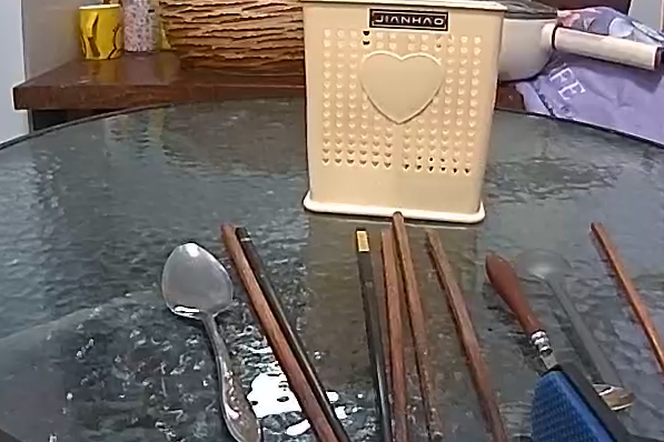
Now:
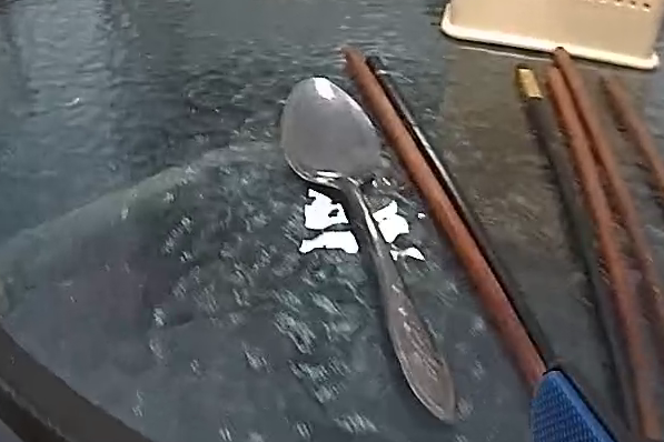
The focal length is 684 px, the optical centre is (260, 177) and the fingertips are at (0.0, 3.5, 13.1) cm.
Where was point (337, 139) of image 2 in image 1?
[200, 286]
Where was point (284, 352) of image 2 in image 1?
[151, 418]
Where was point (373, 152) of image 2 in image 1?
[226, 294]
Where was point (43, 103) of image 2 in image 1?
out of view
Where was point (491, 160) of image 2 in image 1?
[323, 298]
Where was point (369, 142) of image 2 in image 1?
[223, 288]
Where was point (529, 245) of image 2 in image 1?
[341, 352]
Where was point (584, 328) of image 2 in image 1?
[366, 401]
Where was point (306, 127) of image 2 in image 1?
[178, 278]
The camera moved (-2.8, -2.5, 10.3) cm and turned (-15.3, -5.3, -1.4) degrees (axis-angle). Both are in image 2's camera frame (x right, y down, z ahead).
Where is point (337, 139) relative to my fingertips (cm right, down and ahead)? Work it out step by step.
Same point in image 1: (200, 286)
Lens distortion: small
Without the rotation = (200, 286) rotated by (15.3, 5.3, 1.4) degrees = (264, 101)
Parallax in x = 264 - 337 = -73 px
Pixels from centre = 264 - 260 = 4 px
Depth = (focal length * move right - pixels from centre * move ahead) / parallax = (684 * (-2.8) - 4 * 10.3) / (-73) = (-1915.2 - 41.2) / (-73) = -1956.4 / (-73) = 26.8 cm
Right of the camera = (x - centre x) * depth / focal length = (337 - 260) * 26.8 / 684 = 3.0 cm
Down from the camera = (y - centre y) * depth / focal length = (139 - 177) * 26.8 / 684 = -1.5 cm
From the fingertips = (right, down, depth) - fingertips = (3.0, -1.5, 26.8) - (0.0, 3.5, 13.1) = (3.0, -5.0, 13.7) cm
Would the fingertips close on that exact spot? no
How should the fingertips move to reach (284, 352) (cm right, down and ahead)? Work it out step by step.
Same point in image 1: (151, 418)
Lens distortion: too large to triangulate
Depth ~ 18.6 cm
Right of the camera = (x - centre x) * depth / focal length = (284 - 260) * 18.6 / 684 = 0.7 cm
Down from the camera = (y - centre y) * depth / focal length = (352 - 177) * 18.6 / 684 = 4.8 cm
From the fingertips = (right, down, depth) - fingertips = (0.7, 4.8, 18.6) - (0.0, 3.5, 13.1) = (0.7, 1.3, 5.5) cm
Would the fingertips close on that exact spot? no
